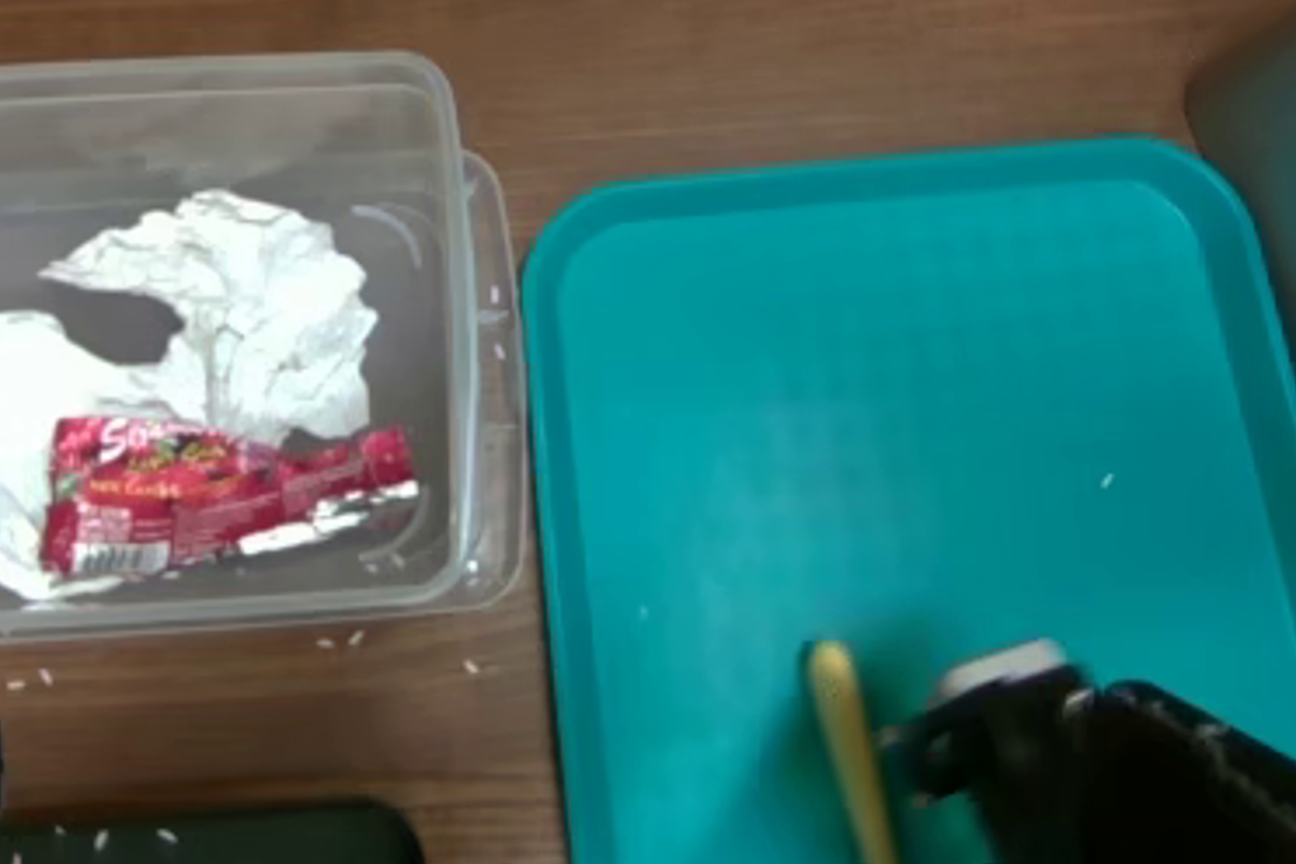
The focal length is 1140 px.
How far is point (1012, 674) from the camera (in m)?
0.324
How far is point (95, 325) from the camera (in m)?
0.460
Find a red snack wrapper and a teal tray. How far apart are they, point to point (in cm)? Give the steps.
Red snack wrapper: pixel (175, 496), depth ≈ 41.6 cm
Teal tray: pixel (911, 384), depth ≈ 46.2 cm
Difference in the image plane ≈ 28.8 cm
Depth difference = 46.2 - 41.6 = 4.6 cm
Total distance = √(difference in the image plane² + depth difference²) = √(28.8² + 4.6²) = 29.2 cm
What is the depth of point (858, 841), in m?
0.402
